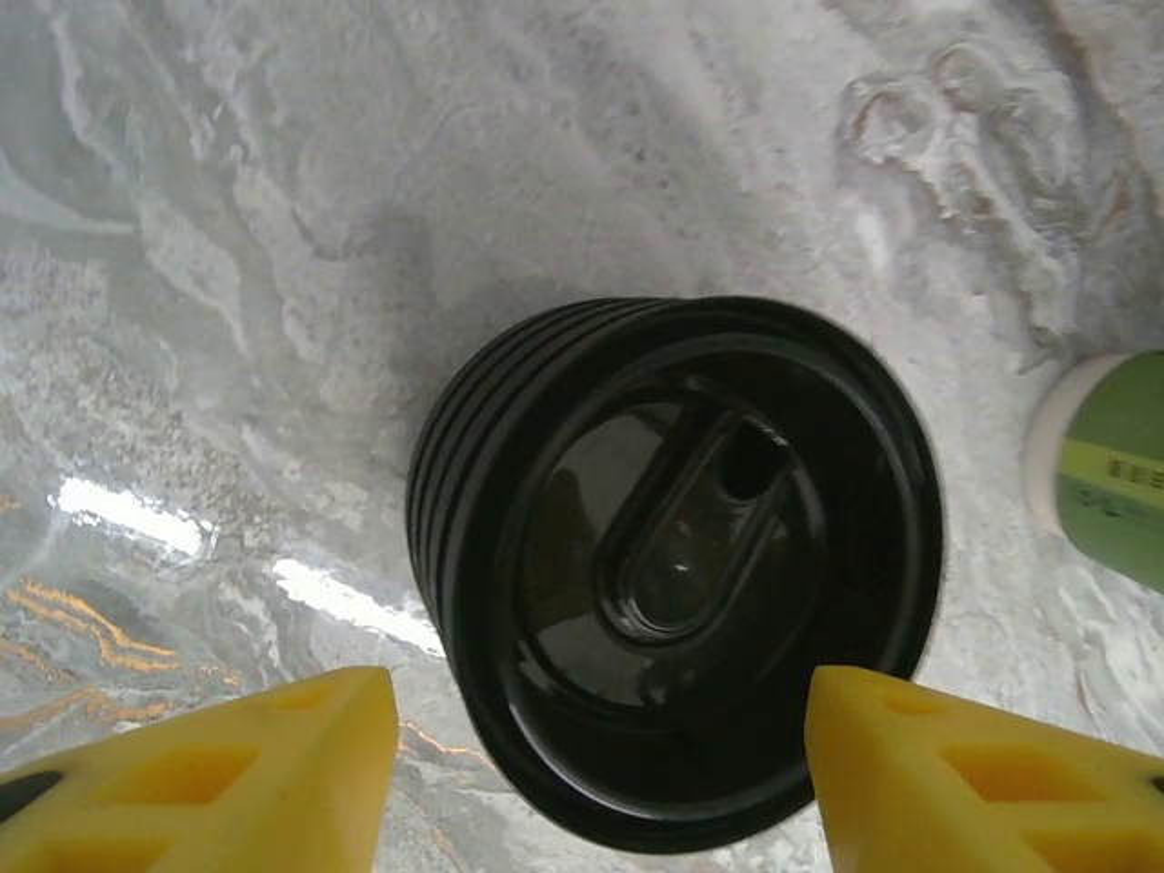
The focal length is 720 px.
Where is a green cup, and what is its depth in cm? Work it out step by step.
Location: (1093, 464)
Opposite edges: (1093, 361), (1093, 559)
Span in the image = 559 - 361 = 198 px
True span ≈ 5.8 cm
Depth = focal length · true span / span in the image = 720 · 5.8 / 198 = 21.1 cm
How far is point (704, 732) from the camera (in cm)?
13.2
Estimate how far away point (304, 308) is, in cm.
15.0
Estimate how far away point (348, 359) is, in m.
0.155
